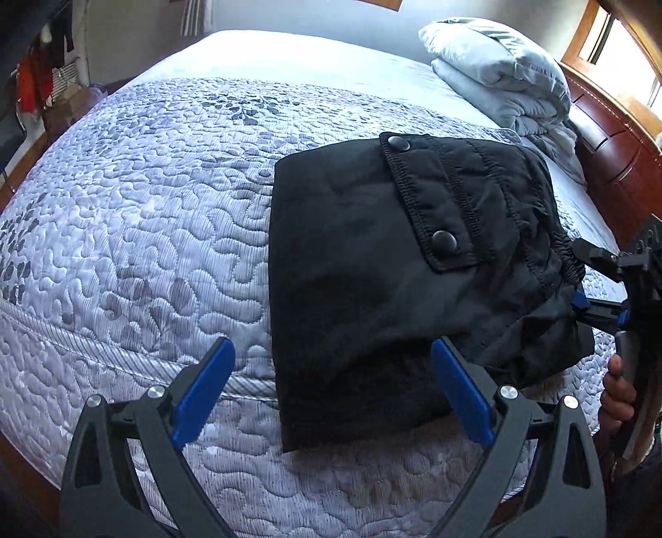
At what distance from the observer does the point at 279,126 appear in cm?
31.7

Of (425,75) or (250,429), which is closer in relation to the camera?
(250,429)

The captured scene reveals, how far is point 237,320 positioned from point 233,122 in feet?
0.970

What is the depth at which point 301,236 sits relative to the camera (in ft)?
0.571

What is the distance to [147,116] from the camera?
0.283 metres

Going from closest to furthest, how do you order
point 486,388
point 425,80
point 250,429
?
point 486,388, point 250,429, point 425,80

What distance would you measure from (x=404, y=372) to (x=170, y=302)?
167 millimetres

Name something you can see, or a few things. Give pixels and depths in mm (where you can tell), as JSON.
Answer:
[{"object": "quilted bed", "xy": [137, 215], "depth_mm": 180}, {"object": "folded black pants", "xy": [397, 265]}]

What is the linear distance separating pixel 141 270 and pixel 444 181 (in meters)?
0.255

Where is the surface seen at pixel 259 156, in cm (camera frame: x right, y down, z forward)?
(-8.3, -13.1, 25.9)

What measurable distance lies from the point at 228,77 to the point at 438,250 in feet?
2.070

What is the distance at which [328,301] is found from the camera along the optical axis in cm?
16.4

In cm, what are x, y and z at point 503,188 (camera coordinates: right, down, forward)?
(15.3, -7.4, 18.1)

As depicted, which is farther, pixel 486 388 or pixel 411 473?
pixel 411 473

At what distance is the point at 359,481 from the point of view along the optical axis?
12.4 centimetres

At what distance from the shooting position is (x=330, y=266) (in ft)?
0.561

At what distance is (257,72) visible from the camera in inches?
19.58

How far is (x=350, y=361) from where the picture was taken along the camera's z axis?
146mm
